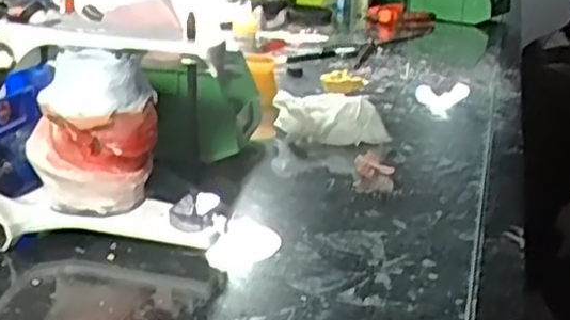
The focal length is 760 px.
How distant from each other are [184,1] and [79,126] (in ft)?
2.269

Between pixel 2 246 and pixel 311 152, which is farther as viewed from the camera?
pixel 311 152

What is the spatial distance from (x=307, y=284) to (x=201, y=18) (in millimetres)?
679

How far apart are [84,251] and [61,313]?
2.31 inches

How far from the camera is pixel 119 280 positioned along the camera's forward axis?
53.3cm

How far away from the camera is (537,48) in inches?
70.22

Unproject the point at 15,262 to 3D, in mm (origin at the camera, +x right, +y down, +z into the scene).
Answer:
(-185, 71, 518)

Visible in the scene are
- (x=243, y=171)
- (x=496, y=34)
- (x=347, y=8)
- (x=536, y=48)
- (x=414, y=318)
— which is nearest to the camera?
(x=414, y=318)

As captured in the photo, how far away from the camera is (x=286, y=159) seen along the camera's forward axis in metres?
0.767

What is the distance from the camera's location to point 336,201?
2.025 feet

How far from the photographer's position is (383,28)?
143.8 centimetres

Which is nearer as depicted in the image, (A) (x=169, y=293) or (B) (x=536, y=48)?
(A) (x=169, y=293)

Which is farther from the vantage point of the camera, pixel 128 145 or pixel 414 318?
pixel 128 145

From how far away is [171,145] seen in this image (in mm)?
678

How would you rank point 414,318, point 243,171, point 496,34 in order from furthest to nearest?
1. point 496,34
2. point 243,171
3. point 414,318

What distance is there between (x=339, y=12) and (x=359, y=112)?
2.802ft

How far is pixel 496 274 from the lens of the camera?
50.6 cm

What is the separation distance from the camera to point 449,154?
0.727 metres

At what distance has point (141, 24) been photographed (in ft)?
2.148

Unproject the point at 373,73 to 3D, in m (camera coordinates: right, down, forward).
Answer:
(0.120, -0.119, 1.046)

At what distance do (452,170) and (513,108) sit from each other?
237mm

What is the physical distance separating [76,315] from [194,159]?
18.6 cm

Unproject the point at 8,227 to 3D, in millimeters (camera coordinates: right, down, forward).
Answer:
(-186, 45, 508)
